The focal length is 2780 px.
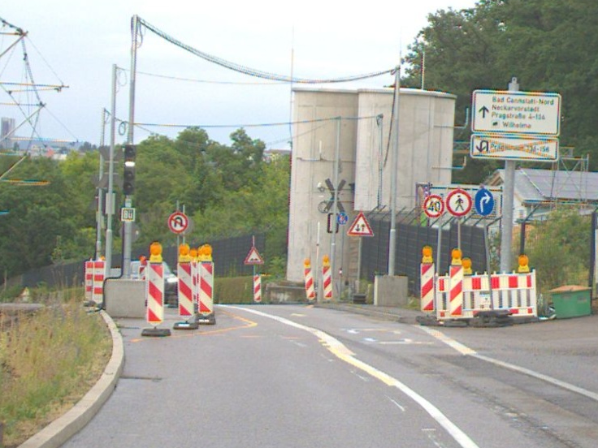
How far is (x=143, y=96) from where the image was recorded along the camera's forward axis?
257 feet

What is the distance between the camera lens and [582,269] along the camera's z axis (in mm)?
66531

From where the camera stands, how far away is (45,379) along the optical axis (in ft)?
83.5

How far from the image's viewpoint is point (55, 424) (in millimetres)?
22695

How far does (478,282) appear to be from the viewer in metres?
58.6

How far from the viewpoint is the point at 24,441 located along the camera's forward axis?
20.2 meters
